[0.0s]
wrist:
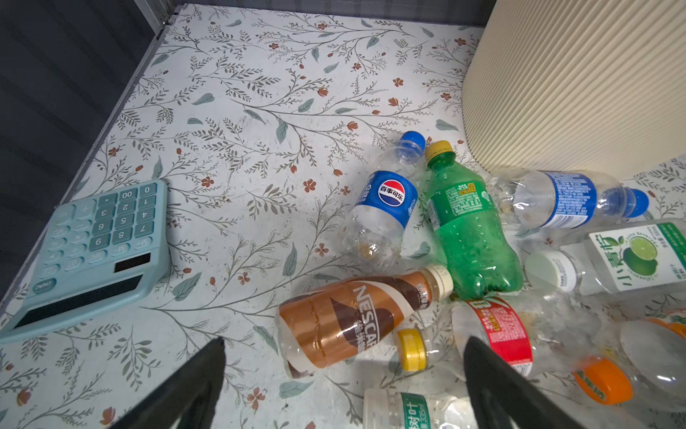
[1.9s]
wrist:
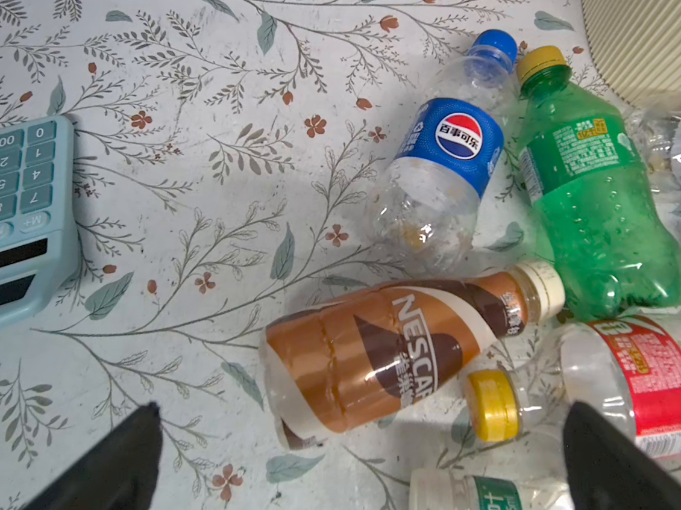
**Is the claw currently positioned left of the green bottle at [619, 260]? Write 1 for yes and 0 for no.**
1

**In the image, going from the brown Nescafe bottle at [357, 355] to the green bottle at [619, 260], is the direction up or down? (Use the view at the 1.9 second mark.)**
up

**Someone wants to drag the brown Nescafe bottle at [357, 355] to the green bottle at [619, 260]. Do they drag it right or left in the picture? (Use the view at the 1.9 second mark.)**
right

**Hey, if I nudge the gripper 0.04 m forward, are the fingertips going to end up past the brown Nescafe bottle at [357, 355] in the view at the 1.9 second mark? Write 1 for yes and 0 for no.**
0

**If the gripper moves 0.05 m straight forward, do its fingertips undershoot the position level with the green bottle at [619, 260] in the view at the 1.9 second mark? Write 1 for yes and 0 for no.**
1

